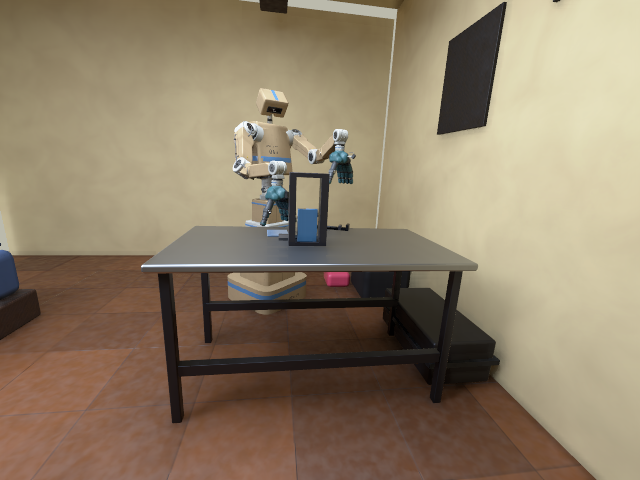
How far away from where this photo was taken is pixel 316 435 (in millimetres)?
1214

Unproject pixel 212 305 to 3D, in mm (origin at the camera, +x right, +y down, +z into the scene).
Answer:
(-634, 386, 1730)

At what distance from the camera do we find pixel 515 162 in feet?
4.819

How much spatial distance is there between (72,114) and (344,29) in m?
2.922

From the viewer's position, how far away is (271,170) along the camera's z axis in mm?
1477

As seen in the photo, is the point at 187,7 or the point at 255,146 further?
the point at 187,7

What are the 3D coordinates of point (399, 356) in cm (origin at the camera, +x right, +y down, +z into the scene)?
(35.9, 52.6, 132.5)

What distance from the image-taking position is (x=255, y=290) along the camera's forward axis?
2128mm

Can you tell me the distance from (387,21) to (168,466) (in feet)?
13.111

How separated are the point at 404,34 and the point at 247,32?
1564mm

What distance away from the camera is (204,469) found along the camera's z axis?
3.479 feet

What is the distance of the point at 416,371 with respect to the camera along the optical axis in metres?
1.630

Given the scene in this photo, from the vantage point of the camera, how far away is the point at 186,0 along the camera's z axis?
2.858 meters

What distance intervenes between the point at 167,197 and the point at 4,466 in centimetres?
263.8

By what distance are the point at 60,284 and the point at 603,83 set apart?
370.4 centimetres

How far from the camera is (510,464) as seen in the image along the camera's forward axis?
3.704 feet

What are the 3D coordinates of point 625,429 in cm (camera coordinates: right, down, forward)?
(103.8, 64.4, 99.8)

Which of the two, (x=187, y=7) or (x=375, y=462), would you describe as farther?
(x=187, y=7)

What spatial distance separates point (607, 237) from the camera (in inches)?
41.62

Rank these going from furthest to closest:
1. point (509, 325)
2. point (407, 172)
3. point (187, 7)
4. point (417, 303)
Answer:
point (187, 7) → point (407, 172) → point (417, 303) → point (509, 325)

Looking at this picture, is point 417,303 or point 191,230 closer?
point 191,230

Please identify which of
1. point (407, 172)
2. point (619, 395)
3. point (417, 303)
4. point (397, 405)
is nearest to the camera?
point (619, 395)

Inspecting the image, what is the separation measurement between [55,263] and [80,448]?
267.3 cm
